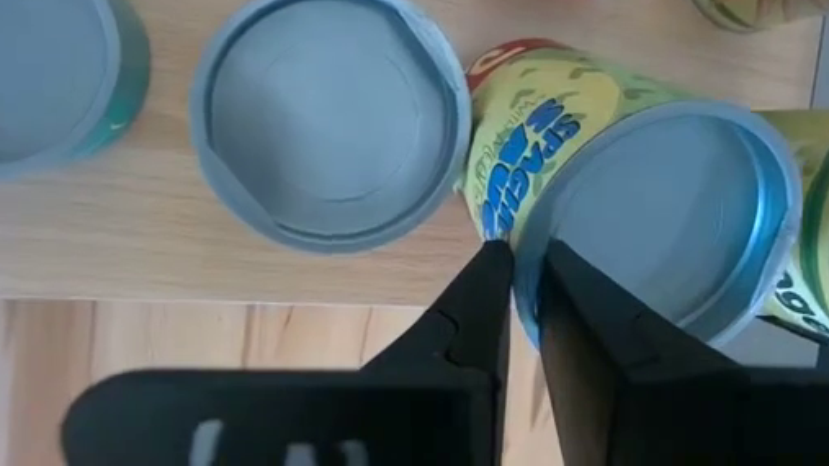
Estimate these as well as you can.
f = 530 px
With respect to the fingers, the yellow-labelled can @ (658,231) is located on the right.
